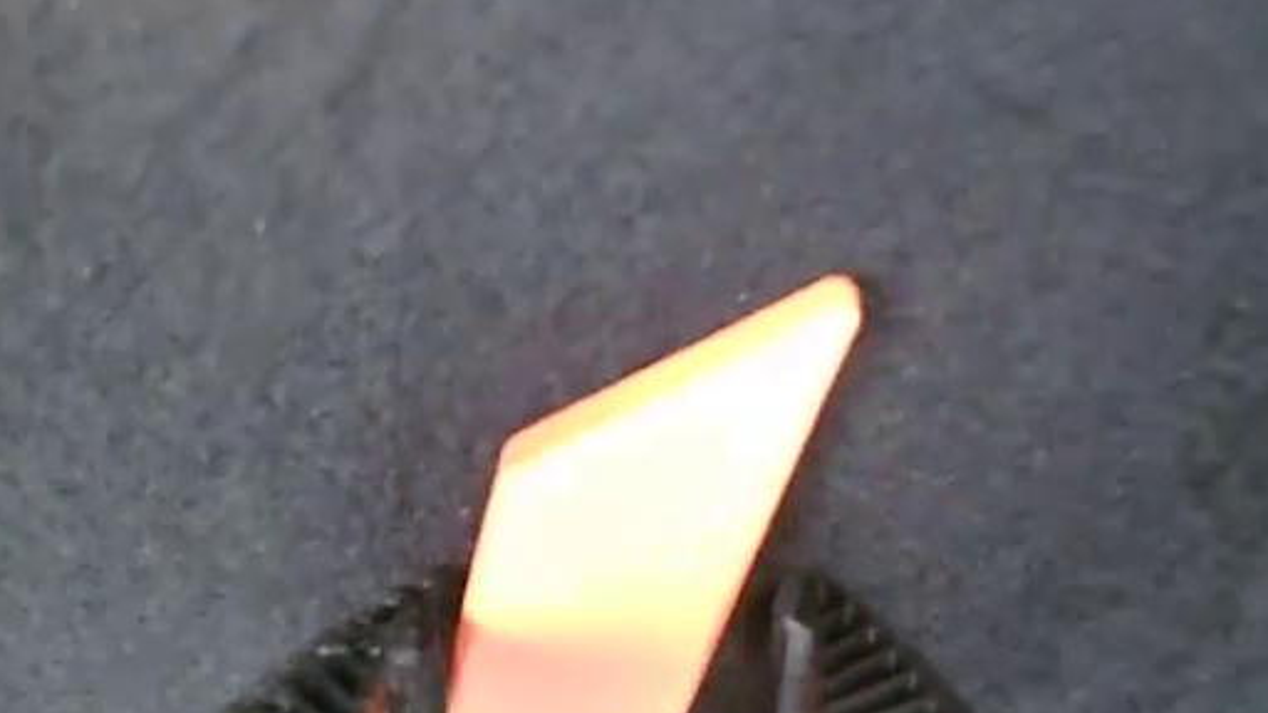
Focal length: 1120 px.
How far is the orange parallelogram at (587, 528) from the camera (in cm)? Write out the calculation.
Actual size ≈ 2.7 cm
Edges: (490, 485), (739, 596)
Size in the image = √((739 − 490)² + (596 − 485)²) = 273 px
Depth = focal length × actual size ÷ size in the image = 1120 × 2.7 ÷ 273 = 11.1 cm
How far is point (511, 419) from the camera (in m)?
0.109
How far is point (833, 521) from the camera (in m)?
0.113
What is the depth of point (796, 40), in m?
0.090
